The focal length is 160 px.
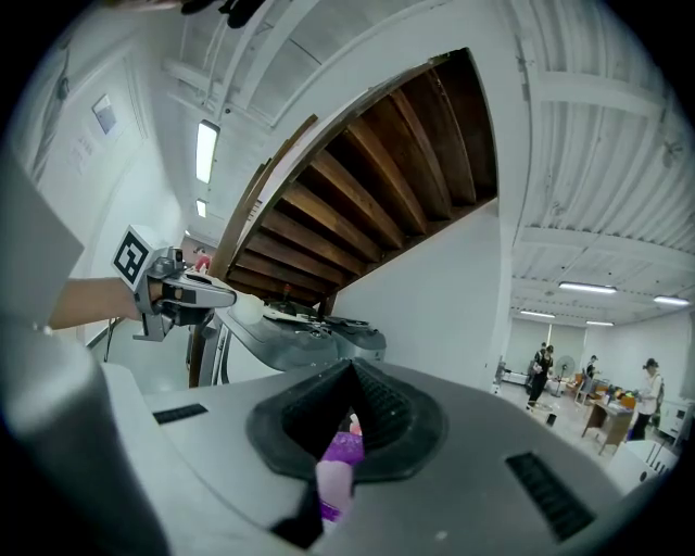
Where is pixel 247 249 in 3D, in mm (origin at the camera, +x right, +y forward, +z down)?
(-885, 1246, -250)

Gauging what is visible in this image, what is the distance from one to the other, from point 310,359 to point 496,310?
139.3cm

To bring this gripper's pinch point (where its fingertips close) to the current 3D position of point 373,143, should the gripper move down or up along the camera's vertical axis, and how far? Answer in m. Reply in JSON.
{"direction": "up", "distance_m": 0.843}

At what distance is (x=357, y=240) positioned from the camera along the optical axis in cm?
145.7

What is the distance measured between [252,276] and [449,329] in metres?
1.974

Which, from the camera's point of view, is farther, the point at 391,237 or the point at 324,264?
the point at 324,264

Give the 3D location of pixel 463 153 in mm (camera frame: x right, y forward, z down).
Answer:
(763, 826, -853)

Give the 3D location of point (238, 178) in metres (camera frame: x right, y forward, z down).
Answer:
(-1.769, 2.035, -1.569)

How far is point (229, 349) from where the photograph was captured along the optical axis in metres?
0.553

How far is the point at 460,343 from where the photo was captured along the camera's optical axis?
1.130 m

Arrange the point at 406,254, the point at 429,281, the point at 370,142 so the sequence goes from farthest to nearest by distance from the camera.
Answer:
the point at 406,254, the point at 429,281, the point at 370,142

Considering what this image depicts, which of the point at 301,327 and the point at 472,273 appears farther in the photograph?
the point at 472,273

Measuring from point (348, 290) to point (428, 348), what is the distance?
1091 millimetres

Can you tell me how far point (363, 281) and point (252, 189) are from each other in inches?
58.08

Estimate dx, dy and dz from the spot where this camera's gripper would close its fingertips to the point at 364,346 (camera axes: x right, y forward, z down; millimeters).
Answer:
(101, 1024, 441)

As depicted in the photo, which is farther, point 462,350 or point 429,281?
point 429,281

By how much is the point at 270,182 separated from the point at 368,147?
1019 millimetres

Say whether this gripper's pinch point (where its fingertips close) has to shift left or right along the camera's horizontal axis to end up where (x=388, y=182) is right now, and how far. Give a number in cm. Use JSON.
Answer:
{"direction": "right", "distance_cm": 25.6}

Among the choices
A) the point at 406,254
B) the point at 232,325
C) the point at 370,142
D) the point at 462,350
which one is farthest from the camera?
the point at 406,254

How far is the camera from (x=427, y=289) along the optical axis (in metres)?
1.409

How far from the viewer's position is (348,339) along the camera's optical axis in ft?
3.760

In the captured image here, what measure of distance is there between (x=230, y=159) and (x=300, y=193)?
1.775 metres

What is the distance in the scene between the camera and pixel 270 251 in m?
1.352

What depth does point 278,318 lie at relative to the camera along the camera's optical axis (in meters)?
0.715

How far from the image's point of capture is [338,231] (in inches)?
50.59

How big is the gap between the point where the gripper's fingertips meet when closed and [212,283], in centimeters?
23.8

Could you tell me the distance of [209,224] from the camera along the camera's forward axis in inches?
150.08
